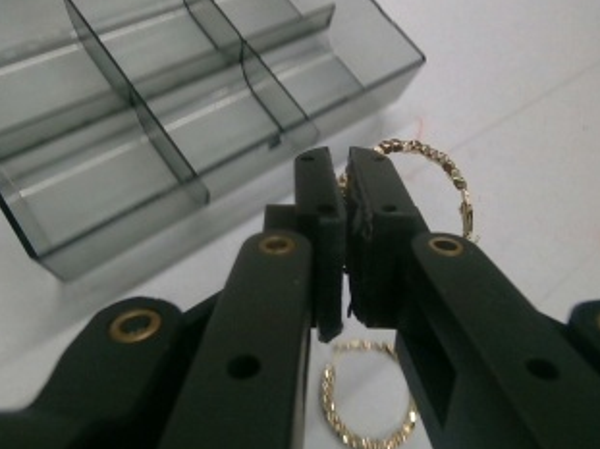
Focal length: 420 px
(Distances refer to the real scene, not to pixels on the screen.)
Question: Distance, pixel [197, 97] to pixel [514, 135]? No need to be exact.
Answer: 19 centimetres

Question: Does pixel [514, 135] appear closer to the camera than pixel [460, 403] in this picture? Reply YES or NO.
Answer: NO

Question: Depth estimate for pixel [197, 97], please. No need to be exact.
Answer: 21 centimetres

